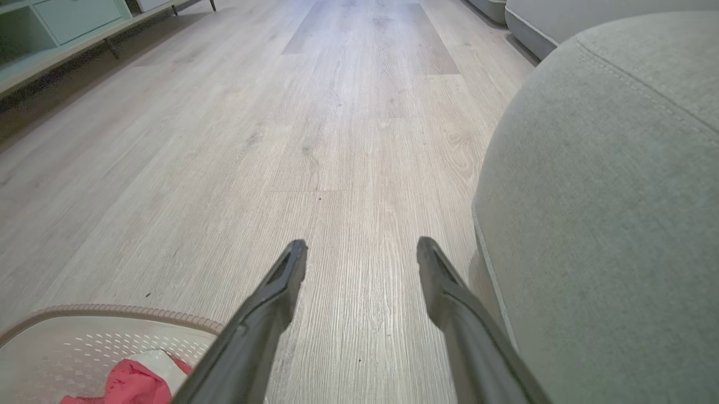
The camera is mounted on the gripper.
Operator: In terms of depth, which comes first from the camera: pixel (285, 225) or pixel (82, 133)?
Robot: pixel (285, 225)
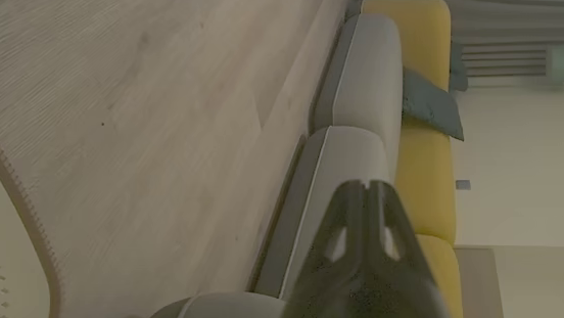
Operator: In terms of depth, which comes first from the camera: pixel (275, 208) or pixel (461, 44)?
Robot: pixel (275, 208)
